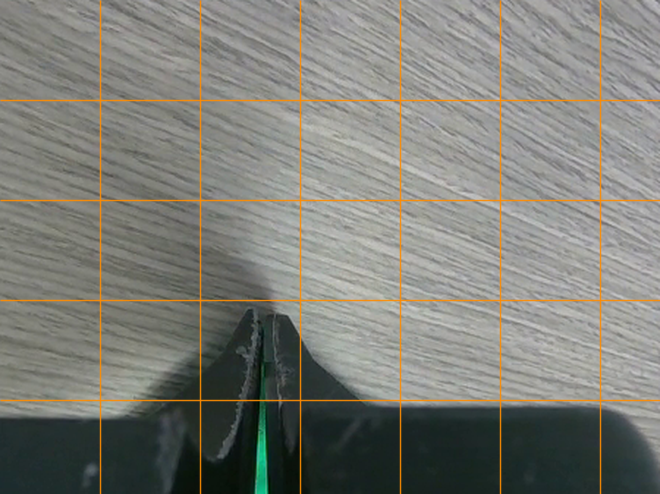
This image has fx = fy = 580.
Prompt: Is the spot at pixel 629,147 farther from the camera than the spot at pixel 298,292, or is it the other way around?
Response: the spot at pixel 629,147

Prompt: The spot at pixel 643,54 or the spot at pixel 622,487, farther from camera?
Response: That's the spot at pixel 643,54.

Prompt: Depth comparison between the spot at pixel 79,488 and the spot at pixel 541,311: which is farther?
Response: The spot at pixel 541,311.

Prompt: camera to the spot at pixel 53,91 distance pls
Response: The spot at pixel 53,91 sits about 11.8 cm away.

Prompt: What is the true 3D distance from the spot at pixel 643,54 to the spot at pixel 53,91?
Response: About 16.9 cm.

